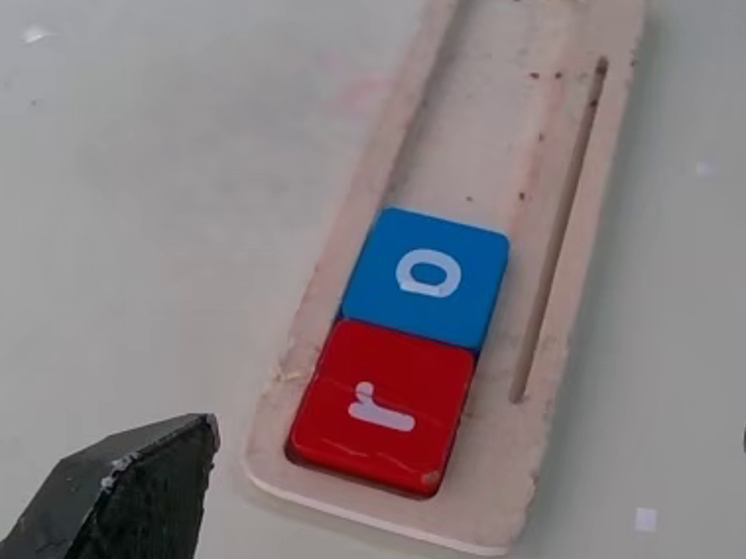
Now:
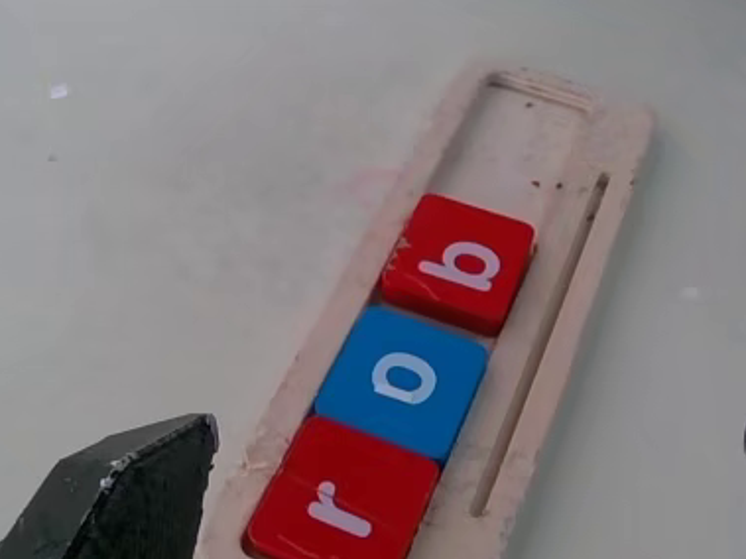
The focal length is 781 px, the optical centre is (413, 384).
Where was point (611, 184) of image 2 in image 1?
[611, 67]
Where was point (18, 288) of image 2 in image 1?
[22, 232]
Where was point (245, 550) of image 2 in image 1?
[289, 458]
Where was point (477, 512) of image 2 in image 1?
[517, 399]
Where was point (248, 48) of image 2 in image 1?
out of view
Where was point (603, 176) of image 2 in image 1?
[602, 60]
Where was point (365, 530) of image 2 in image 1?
[408, 425]
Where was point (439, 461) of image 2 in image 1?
[474, 351]
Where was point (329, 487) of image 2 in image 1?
[367, 387]
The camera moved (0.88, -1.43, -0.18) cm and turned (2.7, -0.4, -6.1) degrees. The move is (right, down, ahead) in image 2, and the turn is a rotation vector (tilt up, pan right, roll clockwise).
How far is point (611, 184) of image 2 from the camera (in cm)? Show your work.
Same point in image 1: (611, 67)
Lens distortion: small
With the camera's turn undone = (611, 67) rotated by (-2.7, 0.4, 6.1) degrees = (644, 131)
Disparity in y = 131 - 184 = -53 px
Pixels from centre = 131 - 384 = -253 px
Depth = (focal length * move down - pixels from centre * move ahead) / disparity = (781 * (-1.43) - (-253) * (-0.18)) / (-53) = (-1116.83 - 45.54) / (-53) = -1162.37 / (-53) = 21.9 cm
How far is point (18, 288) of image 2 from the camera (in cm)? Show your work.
Same point in image 1: (22, 232)
Lens distortion: small
With the camera's turn undone = (22, 232) rotated by (-2.7, 0.4, 6.1) degrees = (49, 231)
Disparity in y = 231 - 288 = -57 px
Pixels from centre = 231 - 384 = -153 px
Depth = (focal length * move down - pixels from centre * move ahead) / disparity = (781 * (-1.43) - (-153) * (-0.18)) / (-57) = (-1116.83 - 27.54) / (-57) = -1144.37 / (-57) = 20.1 cm
